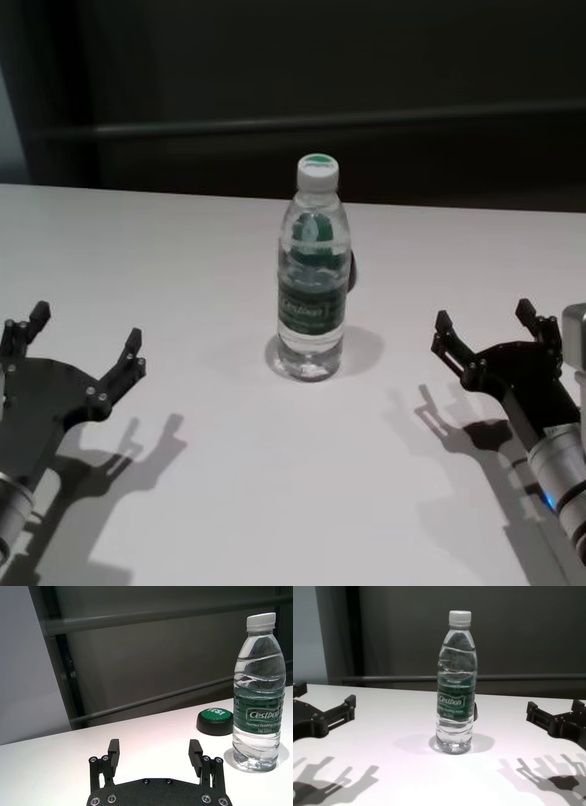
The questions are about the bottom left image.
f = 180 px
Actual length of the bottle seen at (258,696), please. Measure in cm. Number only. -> 23.4
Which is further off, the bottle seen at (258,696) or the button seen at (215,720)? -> button
